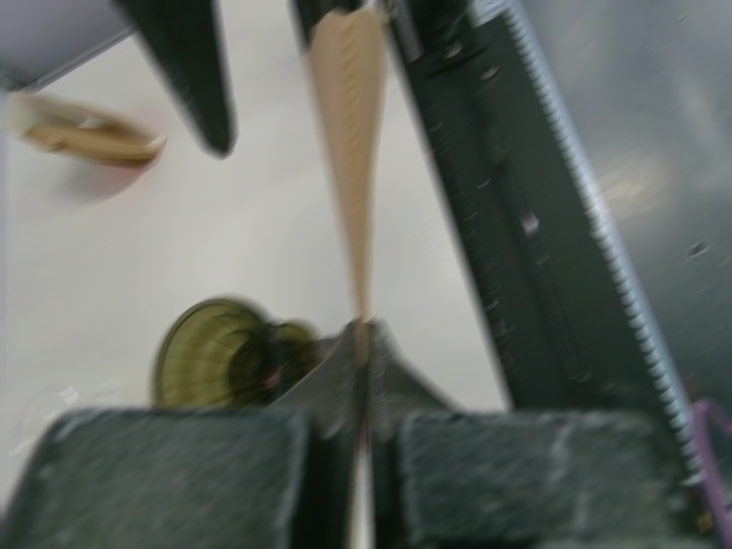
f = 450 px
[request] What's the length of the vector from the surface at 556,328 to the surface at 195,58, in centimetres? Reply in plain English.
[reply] roughly 38.0 cm
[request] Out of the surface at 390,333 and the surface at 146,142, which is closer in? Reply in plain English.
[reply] The surface at 390,333 sits closer.
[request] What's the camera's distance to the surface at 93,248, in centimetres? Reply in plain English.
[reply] Somewhere near 65.6 cm.
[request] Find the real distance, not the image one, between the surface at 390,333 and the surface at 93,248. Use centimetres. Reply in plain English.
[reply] Somewhere around 48.0 cm.
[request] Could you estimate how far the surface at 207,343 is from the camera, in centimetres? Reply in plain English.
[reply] About 33.0 cm from the camera.
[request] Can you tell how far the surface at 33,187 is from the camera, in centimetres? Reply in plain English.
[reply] I'd say 73.8 cm.
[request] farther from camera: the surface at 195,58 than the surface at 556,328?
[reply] no
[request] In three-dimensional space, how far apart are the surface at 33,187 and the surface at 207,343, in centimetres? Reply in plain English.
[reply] 63.3 cm
